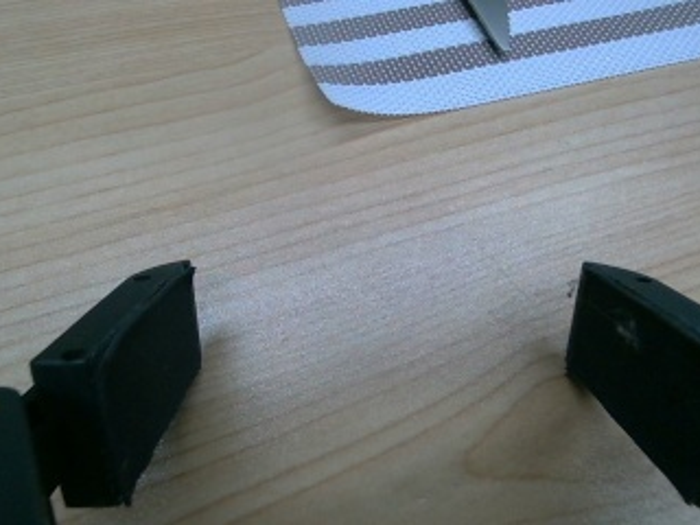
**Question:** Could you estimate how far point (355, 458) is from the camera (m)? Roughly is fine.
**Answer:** Its depth is about 0.10 metres.

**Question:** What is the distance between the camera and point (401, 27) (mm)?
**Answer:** It's roughly 156 millimetres from the lens.

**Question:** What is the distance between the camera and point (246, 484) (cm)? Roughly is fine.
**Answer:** I'd say 9 centimetres.

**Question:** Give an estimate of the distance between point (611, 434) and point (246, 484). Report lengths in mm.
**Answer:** Somewhere around 75 millimetres.

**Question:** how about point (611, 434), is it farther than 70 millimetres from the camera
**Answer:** Yes.

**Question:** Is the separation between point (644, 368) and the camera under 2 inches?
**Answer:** No.

